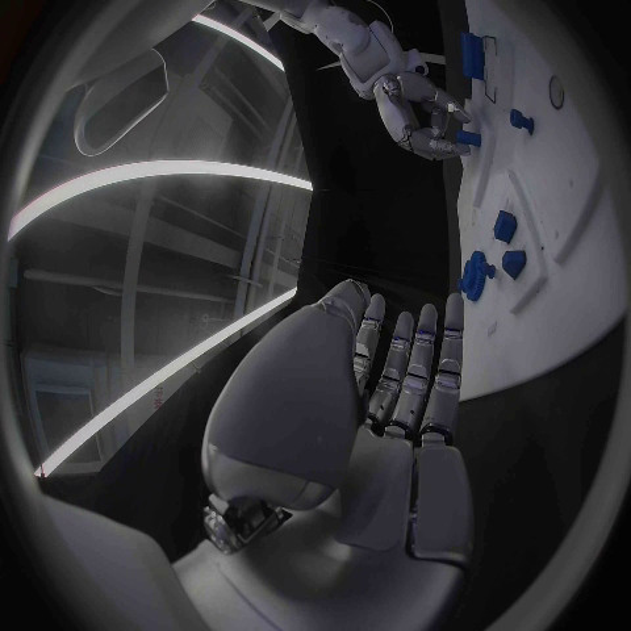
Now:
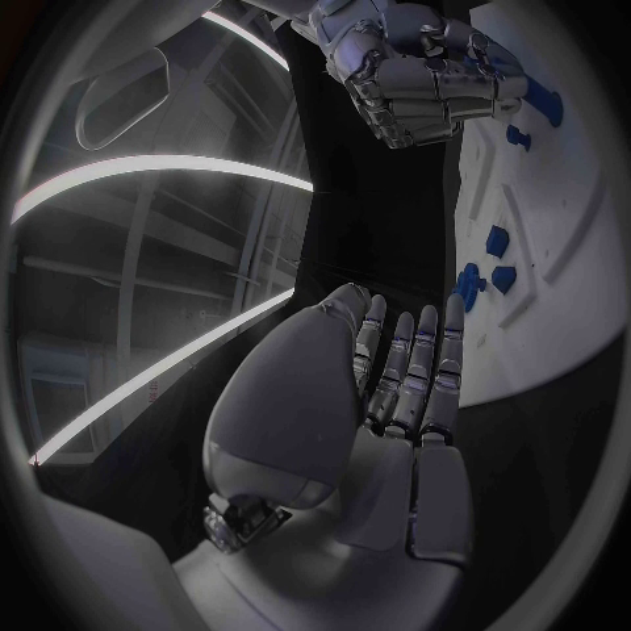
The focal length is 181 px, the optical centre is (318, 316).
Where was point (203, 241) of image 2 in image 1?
[203, 245]
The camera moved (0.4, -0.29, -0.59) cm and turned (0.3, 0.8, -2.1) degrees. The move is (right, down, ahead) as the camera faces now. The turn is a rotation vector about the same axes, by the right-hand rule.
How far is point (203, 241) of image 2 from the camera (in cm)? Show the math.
Match in image 1: (203, 245)
Lens distortion: too large to triangulate
Estimated depth ≈ 171.5 cm
